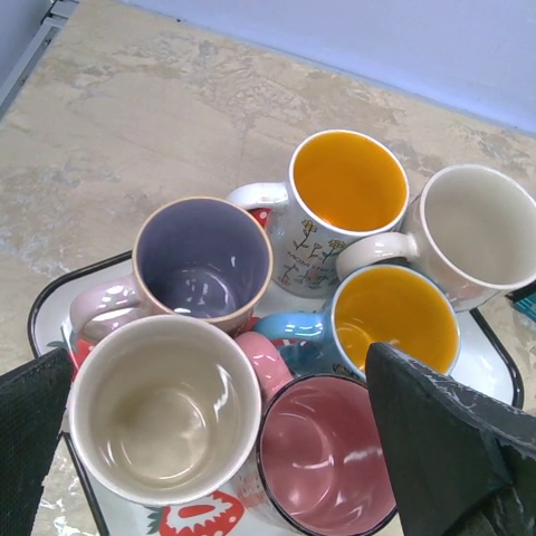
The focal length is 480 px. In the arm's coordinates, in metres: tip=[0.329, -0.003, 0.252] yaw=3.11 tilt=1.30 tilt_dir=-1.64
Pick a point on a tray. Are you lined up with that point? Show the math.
Tray: at (485, 371)
Spot straight below the gripper: (184, 444)
Offset right in the image ≈ 0.256 m
Offset up in the image ≈ 0.067 m
Image right, in the arm's axes = (cos(yaw), sin(yaw)) = (cos(3.11), sin(3.11)) = (-1.000, 0.032)
Image up, in the arm's axes = (-sin(yaw), cos(yaw)) = (-0.032, -1.000)
Move = offset right × image right + offset up × image up = 0.256 × (-1.000, 0.032) + 0.067 × (-0.032, -1.000) = (-0.258, -0.059) m
New position = tip + move = (0.329, -0.003) + (-0.258, -0.059) = (0.071, -0.062) m
Distance to move = √((-0.258)² + (-0.059)²) = 0.265 m
Lined up (within 0.02 m)? 0.265 ≥ 0.02, so no
